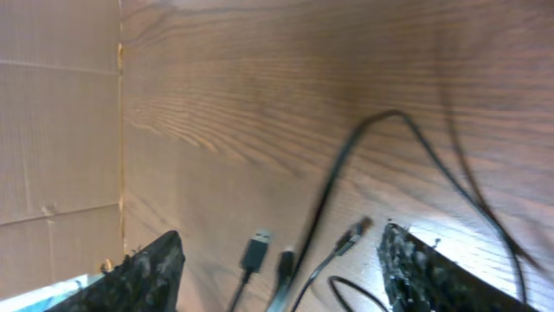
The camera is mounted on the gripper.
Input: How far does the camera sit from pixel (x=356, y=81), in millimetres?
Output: Around 265 mm
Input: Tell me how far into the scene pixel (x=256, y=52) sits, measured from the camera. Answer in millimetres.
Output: Around 364 mm
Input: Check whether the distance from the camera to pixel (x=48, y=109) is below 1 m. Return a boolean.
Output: True
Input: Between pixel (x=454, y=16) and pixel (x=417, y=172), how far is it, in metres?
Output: Around 0.120 m
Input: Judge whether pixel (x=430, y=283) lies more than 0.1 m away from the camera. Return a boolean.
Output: False
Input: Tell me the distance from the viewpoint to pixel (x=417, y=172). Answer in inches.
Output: Around 9.1 in
